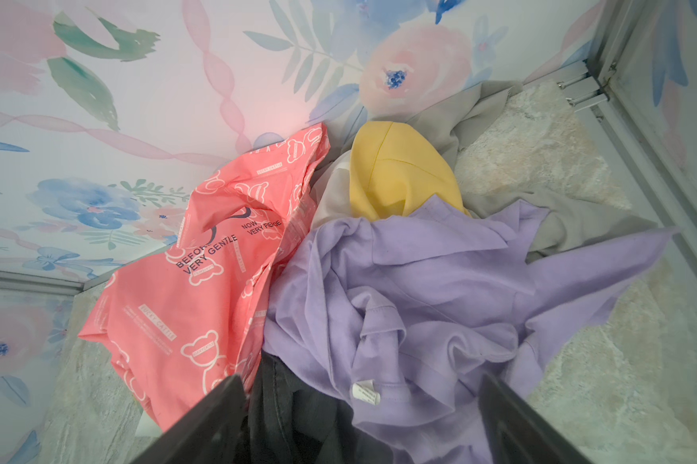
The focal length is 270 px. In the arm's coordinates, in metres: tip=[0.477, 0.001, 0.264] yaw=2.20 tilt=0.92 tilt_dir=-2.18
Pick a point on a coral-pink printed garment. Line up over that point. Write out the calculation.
Coral-pink printed garment: pixel (176, 318)
Going straight down, the gripper lands at: (429, 367)
Offset right in the image ≈ -0.218 m
Offset up in the image ≈ 0.041 m
Image right, in the arm's axes = (cos(yaw), sin(yaw)) = (cos(2.20), sin(2.20)) = (-0.589, 0.808)
Image up, in the arm's axes = (-sin(yaw), cos(yaw)) = (-0.808, -0.589)
Move = offset right * image right + offset up * image up = -0.218 * (-0.589, 0.808) + 0.041 * (-0.808, -0.589) = (0.095, -0.200) m
Goal = tip + move = (0.477, 0.001) + (0.095, -0.200) = (0.572, -0.199) m
Length of the move = sqrt(0.095^2 + (-0.200)^2) = 0.221 m
Lined up to begin with (within 0.02 m)? 0.221 >= 0.02, so no
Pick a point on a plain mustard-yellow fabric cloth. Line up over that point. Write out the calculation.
Plain mustard-yellow fabric cloth: pixel (398, 169)
Going straight down, the gripper lands at: (429, 367)
Offset right in the image ≈ -0.018 m
Offset up in the image ≈ 0.195 m
Image right, in the arm's axes = (cos(yaw), sin(yaw)) = (cos(2.20), sin(2.20)) = (-0.589, 0.808)
Image up, in the arm's axes = (-sin(yaw), cos(yaw)) = (-0.808, -0.589)
Move = offset right * image right + offset up * image up = -0.018 * (-0.589, 0.808) + 0.195 * (-0.808, -0.589) = (-0.147, -0.129) m
Goal = tip + move = (0.477, 0.001) + (-0.147, -0.129) = (0.330, -0.128) m
Length of the move = sqrt((-0.147)^2 + (-0.129)^2) = 0.196 m
Lined up to begin with (within 0.02 m)? 0.196 >= 0.02, so no
